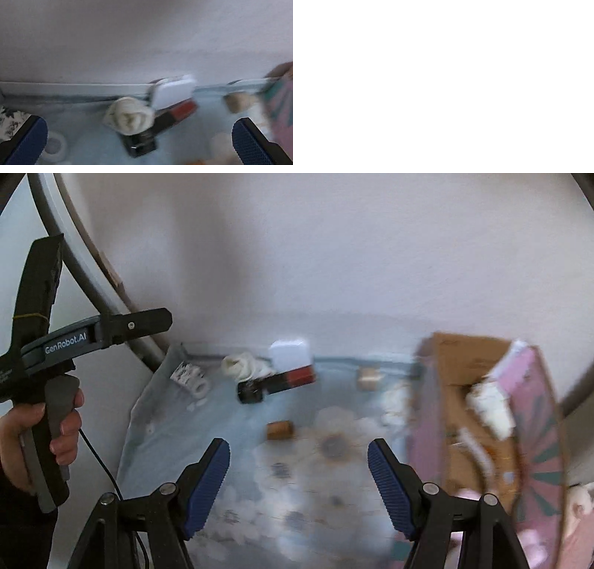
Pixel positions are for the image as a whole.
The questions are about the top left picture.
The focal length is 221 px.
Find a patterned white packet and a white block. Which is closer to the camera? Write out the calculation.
Patterned white packet: pixel (8, 119), depth ≈ 26.7 cm
White block: pixel (172, 91), depth ≈ 31.0 cm
Compare the depths: 26.7 < 31.0
Answer: patterned white packet
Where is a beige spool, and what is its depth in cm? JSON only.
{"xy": [237, 102], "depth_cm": 34.4}
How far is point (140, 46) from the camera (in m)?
0.239
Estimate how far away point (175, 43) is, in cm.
24.4
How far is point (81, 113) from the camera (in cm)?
31.9
